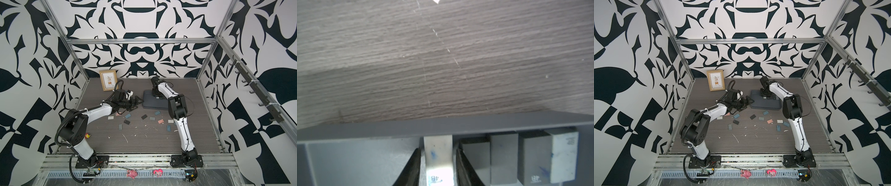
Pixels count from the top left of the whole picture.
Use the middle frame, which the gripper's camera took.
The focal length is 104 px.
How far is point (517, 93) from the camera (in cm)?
9.5
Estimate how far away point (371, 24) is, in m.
0.09
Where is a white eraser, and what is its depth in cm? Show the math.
Pixel: (438, 154)
Endpoints: (425, 161), (452, 160)
Size in the image = √((452 - 425)² + (161 - 160)²) = 27 px
Actual size ≈ 2.1 cm
Distance = focal length · actual size / size in the image = 104 · 2.1 / 27 = 8.1 cm
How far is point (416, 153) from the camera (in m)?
0.09
